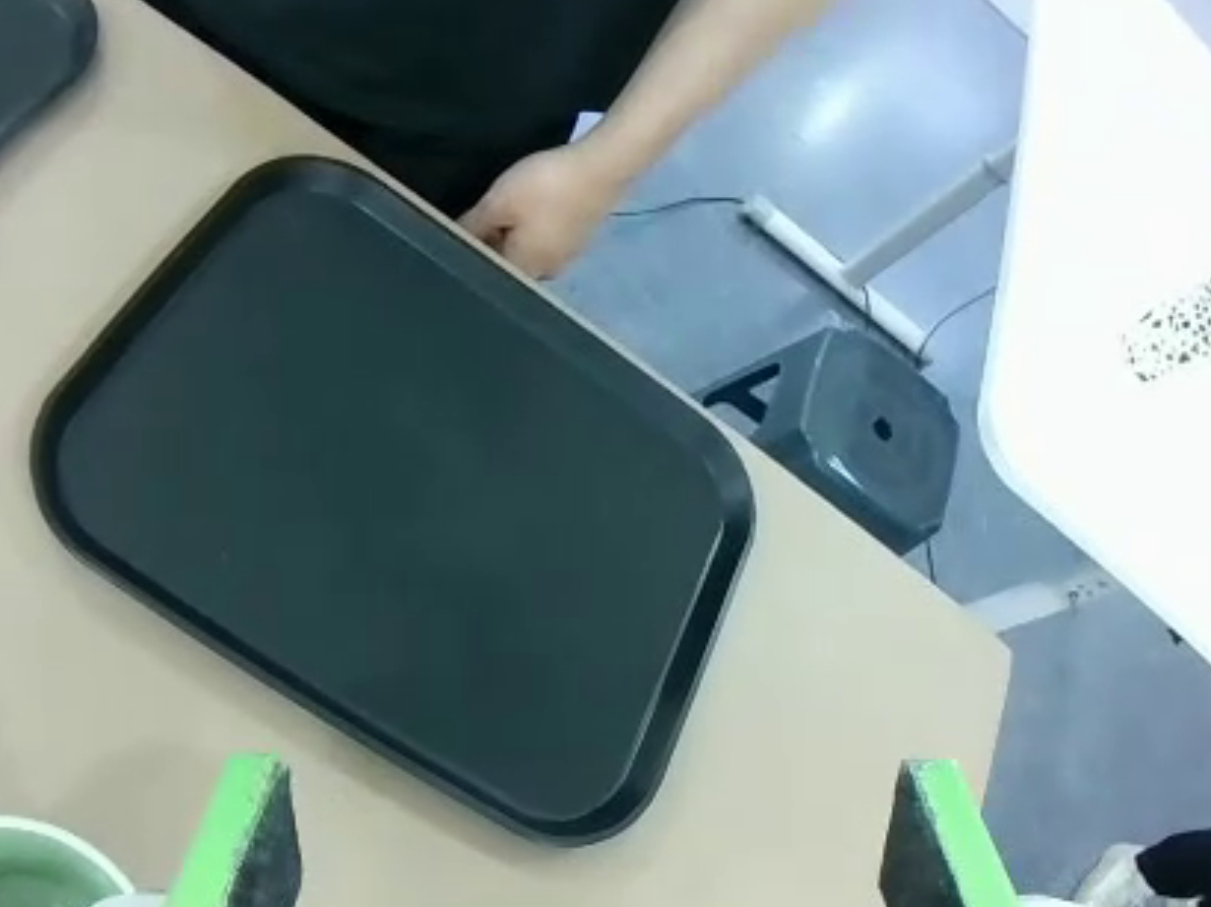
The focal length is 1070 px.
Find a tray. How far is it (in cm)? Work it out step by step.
Position in the image: (355, 459)
Edge pixels: (130, 301), (693, 686)
Size in pixels = sqrt((693 - 130)**2 + (686 - 301)**2) = 682 px
Actual size ~ 34.4 cm
Distance from the camera = focal length * actual size / size in pixels = 1070 * 34.4 / 682 = 54.0 cm
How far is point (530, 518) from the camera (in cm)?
54.3
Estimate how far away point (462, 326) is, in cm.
56.1
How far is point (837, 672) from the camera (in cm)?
61.4
